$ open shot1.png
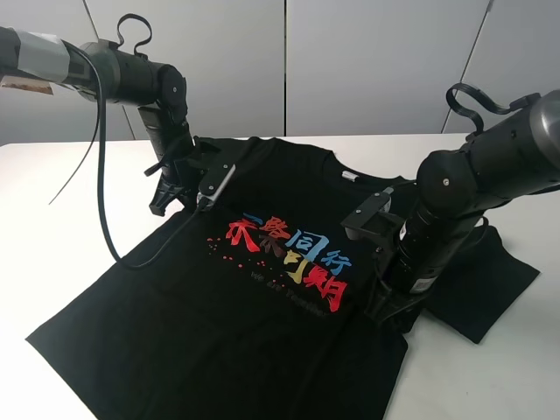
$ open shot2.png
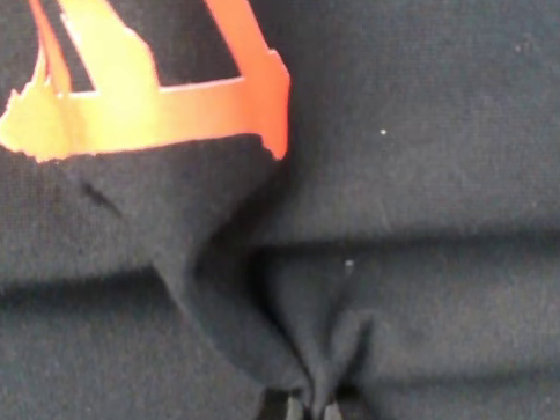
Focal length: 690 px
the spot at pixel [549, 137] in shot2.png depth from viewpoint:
10.0 centimetres.
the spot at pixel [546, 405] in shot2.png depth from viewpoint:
10.8 centimetres.
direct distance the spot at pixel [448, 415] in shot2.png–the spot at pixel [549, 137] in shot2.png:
4.5 centimetres.
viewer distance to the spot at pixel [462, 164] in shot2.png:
10.0 centimetres.
